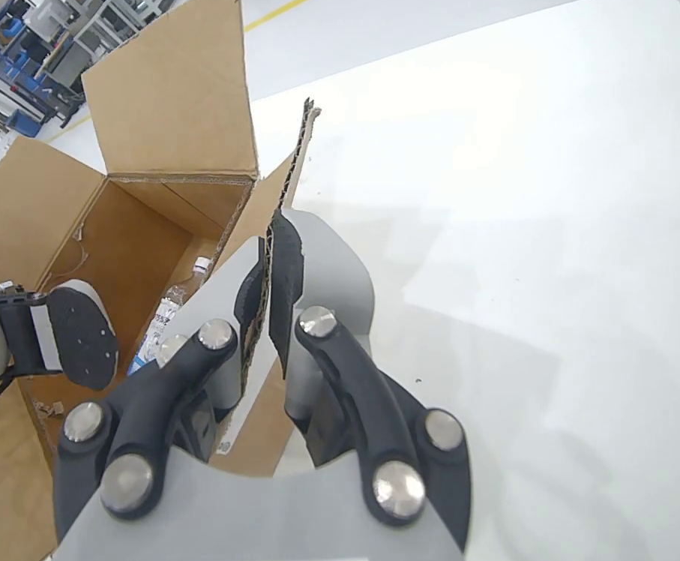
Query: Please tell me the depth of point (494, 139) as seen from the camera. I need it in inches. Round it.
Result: 13
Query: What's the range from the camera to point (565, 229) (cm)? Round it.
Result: 29
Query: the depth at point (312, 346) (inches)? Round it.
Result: 3
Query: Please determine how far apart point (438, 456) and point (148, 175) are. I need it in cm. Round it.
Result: 37
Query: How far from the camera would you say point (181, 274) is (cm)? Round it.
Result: 48
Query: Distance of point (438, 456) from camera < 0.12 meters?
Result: Yes.
